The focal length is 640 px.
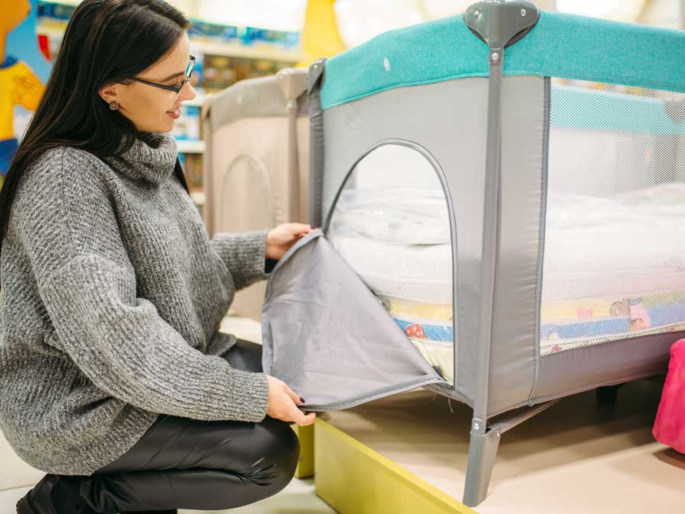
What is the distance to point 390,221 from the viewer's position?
129 cm

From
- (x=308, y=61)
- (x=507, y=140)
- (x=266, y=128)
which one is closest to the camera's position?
(x=507, y=140)

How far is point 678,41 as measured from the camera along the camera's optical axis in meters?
1.12

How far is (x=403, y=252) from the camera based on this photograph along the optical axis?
120 cm

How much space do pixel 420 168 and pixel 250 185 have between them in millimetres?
1063

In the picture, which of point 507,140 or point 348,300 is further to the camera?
point 348,300

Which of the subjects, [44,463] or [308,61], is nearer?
[44,463]

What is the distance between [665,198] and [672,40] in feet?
0.96

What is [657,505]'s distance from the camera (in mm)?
1056

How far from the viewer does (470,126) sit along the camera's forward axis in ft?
3.32

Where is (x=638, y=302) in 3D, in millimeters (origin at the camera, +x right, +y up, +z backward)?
(539, -82, -1165)

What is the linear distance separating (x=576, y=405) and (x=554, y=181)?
2.46ft

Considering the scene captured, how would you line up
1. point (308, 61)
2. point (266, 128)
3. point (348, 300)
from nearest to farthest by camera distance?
point (348, 300) → point (266, 128) → point (308, 61)

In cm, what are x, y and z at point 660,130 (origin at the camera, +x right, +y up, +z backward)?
(58, 23, -116)

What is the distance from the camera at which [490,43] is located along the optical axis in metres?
0.94

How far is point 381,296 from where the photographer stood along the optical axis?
1.26 metres

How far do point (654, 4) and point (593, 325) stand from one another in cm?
188

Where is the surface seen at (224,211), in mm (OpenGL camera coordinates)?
(-438, 166, -2387)

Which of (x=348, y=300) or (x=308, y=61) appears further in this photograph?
(x=308, y=61)

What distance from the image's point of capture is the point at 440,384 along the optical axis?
3.66 feet

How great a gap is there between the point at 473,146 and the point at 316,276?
0.46 m

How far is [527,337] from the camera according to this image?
1.04 m

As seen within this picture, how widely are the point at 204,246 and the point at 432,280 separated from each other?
0.45 metres
